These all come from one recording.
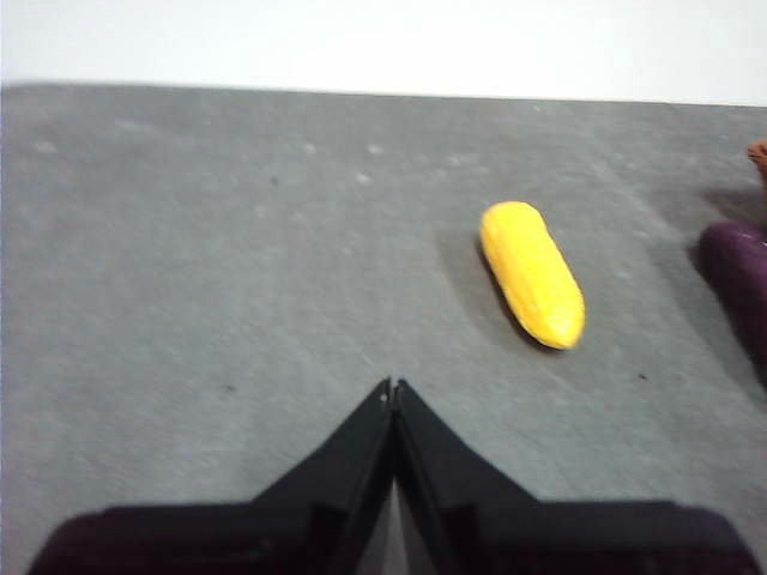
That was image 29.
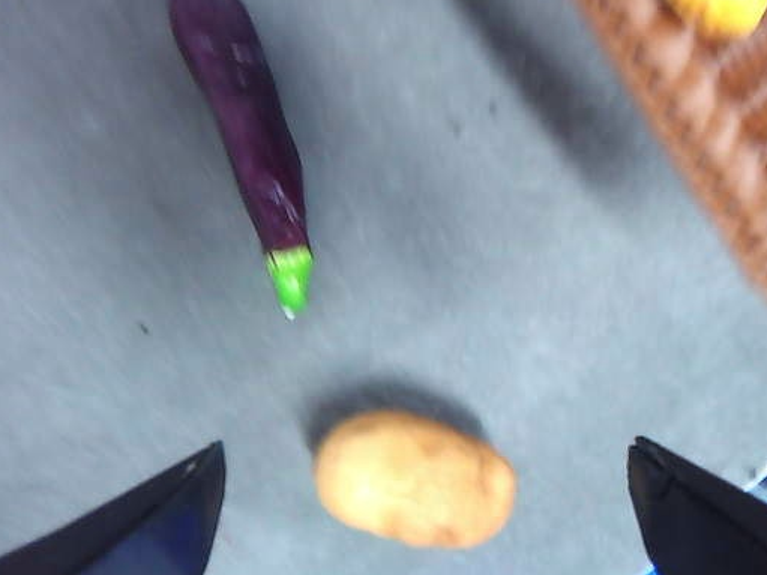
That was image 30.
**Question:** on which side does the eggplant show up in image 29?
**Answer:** Right.

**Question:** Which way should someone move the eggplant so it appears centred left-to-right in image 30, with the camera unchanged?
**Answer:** Right.

